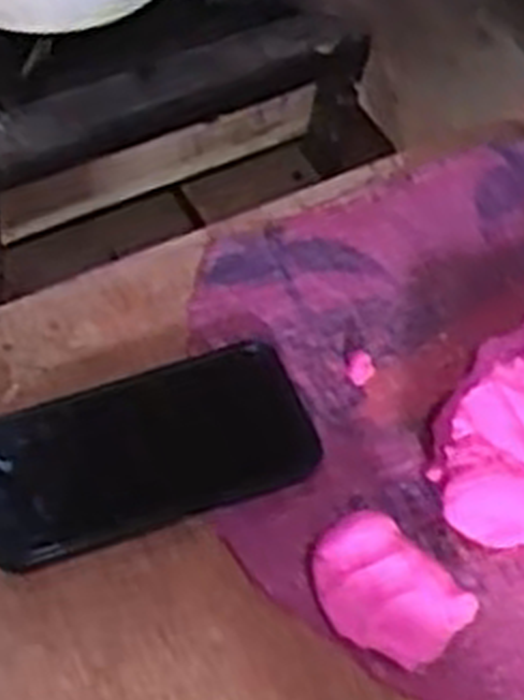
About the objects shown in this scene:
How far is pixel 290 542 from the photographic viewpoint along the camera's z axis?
62.4 cm

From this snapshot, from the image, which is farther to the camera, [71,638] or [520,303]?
[520,303]

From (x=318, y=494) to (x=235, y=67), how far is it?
378 millimetres

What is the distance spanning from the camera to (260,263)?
0.713 meters

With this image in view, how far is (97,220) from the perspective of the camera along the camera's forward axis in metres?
1.010

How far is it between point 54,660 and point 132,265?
0.737 ft

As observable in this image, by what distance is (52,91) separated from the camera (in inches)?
34.82

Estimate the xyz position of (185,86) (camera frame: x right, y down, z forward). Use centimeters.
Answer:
(-5.1, -17.4, 87.8)

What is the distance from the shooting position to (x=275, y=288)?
0.704 metres

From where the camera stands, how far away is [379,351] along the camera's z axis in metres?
0.692

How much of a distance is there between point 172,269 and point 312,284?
76 millimetres

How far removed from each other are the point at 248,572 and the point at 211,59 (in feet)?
1.373

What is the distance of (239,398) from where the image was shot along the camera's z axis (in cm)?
66.1

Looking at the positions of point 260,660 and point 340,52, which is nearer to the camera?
point 260,660

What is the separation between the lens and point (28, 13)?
90.9cm

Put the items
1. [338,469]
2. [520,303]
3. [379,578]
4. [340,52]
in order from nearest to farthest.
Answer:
[379,578], [338,469], [520,303], [340,52]

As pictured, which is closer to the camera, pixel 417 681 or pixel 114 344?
pixel 417 681

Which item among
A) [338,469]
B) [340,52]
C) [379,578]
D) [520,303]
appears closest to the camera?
[379,578]

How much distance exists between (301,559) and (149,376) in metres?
0.121

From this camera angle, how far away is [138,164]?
37.99 inches

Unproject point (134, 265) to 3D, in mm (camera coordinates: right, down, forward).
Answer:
(-69, -45, 704)

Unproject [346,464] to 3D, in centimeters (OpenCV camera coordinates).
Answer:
(4.2, 5.7, 65.0)

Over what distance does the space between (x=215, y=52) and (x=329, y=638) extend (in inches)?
18.25
